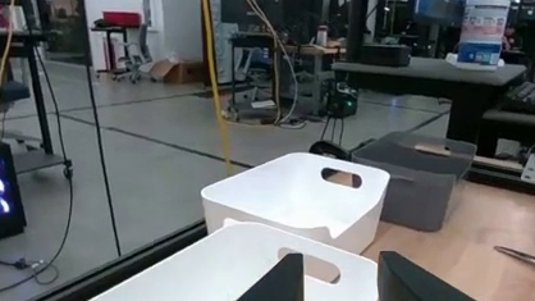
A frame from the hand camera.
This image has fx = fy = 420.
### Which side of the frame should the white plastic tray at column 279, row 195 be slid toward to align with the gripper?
right

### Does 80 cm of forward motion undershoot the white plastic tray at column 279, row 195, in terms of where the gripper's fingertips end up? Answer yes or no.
no

